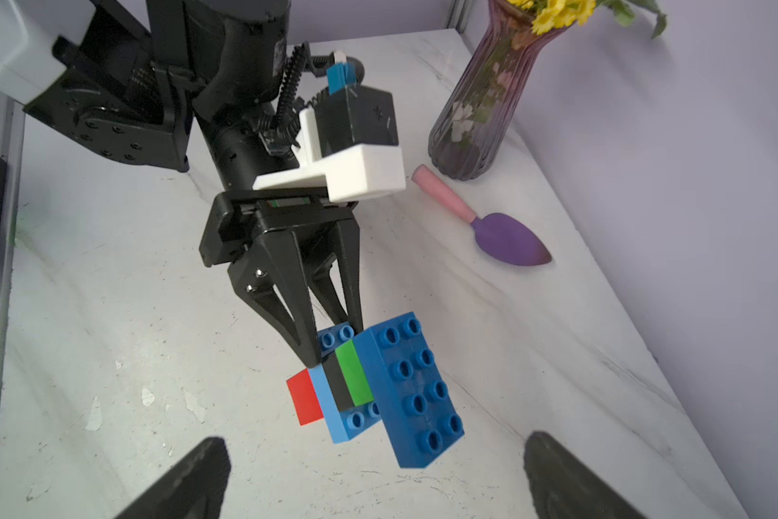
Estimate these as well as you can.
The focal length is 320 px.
1. How far forward is the purple trowel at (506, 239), measured from the fingertips along where the gripper points, in cm?
35.2 cm
2. Side of the purple trowel with respect to the end effector: left or right?
right
